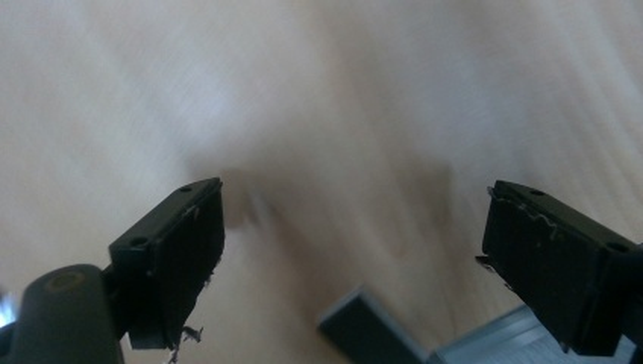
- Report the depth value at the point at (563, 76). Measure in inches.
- ~4.2 in
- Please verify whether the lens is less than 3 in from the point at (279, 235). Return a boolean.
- false
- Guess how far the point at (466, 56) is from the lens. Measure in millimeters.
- ~102 mm
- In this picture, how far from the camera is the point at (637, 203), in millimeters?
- ~120 mm
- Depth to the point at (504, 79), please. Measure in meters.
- ~0.104 m
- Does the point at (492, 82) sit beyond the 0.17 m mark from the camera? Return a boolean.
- false
